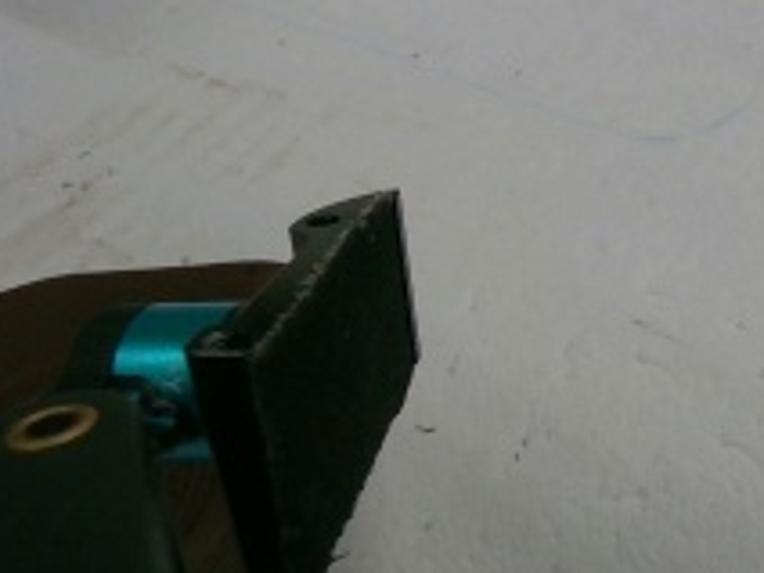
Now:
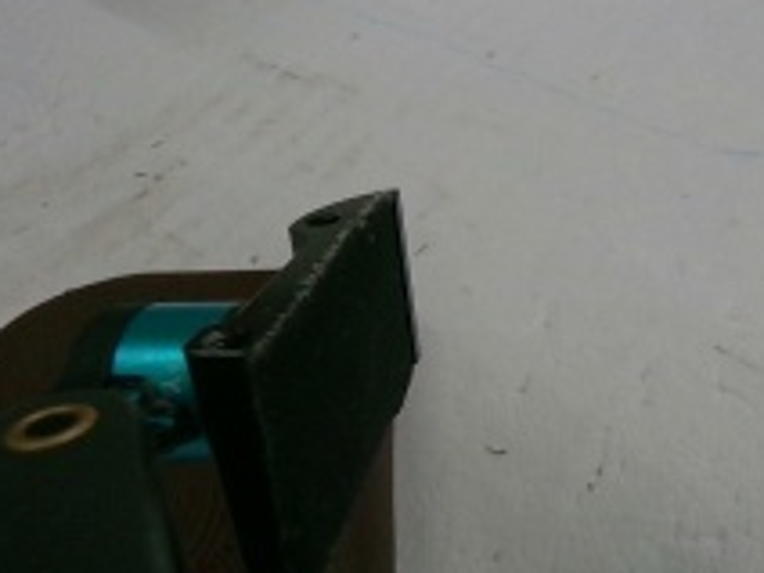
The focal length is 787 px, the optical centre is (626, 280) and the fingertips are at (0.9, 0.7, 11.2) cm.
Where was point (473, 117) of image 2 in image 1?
[400, 115]
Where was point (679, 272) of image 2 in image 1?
[599, 252]
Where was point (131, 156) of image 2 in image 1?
[57, 167]
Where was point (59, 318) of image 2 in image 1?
[5, 323]
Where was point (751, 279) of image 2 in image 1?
[668, 256]
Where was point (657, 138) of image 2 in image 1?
[578, 128]
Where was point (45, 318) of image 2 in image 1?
out of view
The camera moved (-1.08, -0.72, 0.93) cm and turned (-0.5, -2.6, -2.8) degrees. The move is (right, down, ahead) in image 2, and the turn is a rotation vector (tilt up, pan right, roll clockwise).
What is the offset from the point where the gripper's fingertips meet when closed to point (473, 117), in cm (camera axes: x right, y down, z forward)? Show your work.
Same point in image 1: (400, 115)
Lens distortion: small
Corrected for the turn = (400, 115) rotated by (0.5, 2.6, 2.8) degrees = (446, 100)
Shift in x = 446 - 473 = -27 px
Pixels from centre = 446 - 626 = -180 px
Depth = (focal length * move right - pixels from centre * move ahead) / shift = (787 * (-1.08) - (-180) * 0.93) / (-27) = (-849.96 - (-167.4)) / (-27) = -682.56 / (-27) = 25.3 cm
Right of the camera = (x - centre x) * depth / focal length = (473 - 626) * 25.3 / 787 = -4.9 cm
Down from the camera = (y - centre y) * depth / focal length = (117 - 280) * 25.3 / 787 = -5.2 cm
Offset = (right, down, depth) - fingertips = (-4.9, -5.2, 25.3) - (0.9, 0.7, 11.2) = (-5.8, -5.9, 14.1) cm
Would the fingertips close on that exact spot? no
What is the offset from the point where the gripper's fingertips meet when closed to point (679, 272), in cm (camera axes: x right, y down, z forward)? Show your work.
Same point in image 1: (599, 252)
Lens distortion: small
Corrected for the turn = (599, 252) rotated by (0.5, 2.6, 2.8) degrees = (636, 245)
Shift in x = 636 - 679 = -43 px
Pixels from centre = 636 - 626 = 10 px
Depth = (focal length * move right - pixels from centre * move ahead) / shift = (787 * (-1.08) - 10 * 0.93) / (-43) = (-849.96 - 9.3) / (-43) = -859.26 / (-43) = 20.0 cm
Right of the camera = (x - centre x) * depth / focal length = (679 - 626) * 20.0 / 787 = 1.3 cm
Down from the camera = (y - centre y) * depth / focal length = (272 - 280) * 20.0 / 787 = -0.2 cm
Offset = (right, down, depth) - fingertips = (1.3, -0.2, 20.0) - (0.9, 0.7, 11.2) = (0.4, -0.9, 8.8) cm
Would the fingertips close on that exact spot? no
